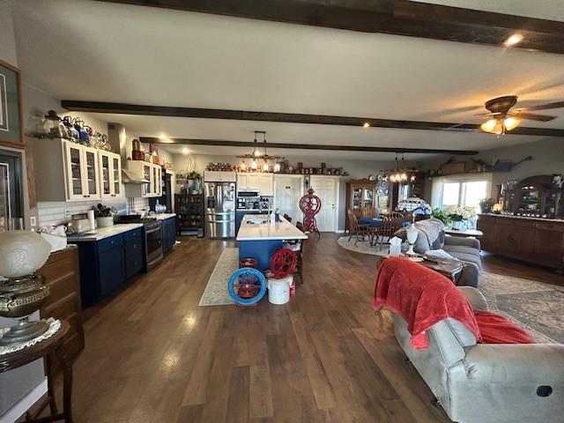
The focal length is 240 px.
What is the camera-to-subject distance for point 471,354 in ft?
4.58

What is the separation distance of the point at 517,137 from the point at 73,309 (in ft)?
24.6

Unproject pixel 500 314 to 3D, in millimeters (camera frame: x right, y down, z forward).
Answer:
(2561, 1201, 2818)

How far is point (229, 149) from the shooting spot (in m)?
6.55

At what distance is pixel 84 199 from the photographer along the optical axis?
10.3 ft

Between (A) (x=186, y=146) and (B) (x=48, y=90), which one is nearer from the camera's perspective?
(B) (x=48, y=90)

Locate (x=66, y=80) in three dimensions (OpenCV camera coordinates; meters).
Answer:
(-2.28, -1.39, 2.55)

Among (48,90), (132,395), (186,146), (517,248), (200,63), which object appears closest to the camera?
(132,395)

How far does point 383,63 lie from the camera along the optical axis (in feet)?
6.97

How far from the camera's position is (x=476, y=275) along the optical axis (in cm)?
299

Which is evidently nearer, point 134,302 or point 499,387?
point 499,387

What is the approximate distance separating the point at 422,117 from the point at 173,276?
4742 millimetres

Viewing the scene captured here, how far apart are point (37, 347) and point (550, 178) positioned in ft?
24.1

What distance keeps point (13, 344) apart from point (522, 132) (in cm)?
647

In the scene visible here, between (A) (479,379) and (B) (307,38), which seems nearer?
(A) (479,379)

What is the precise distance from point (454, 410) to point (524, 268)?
4.74 m

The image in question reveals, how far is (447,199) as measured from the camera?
7242 mm

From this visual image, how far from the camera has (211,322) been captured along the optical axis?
2.62 metres

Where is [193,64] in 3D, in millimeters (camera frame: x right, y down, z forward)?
(-808, -1339, 2199)

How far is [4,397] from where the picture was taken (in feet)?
4.67

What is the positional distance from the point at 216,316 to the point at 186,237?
486cm

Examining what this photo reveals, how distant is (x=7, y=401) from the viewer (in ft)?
4.73

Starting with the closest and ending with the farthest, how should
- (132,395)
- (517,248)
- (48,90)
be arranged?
(132,395) < (48,90) < (517,248)
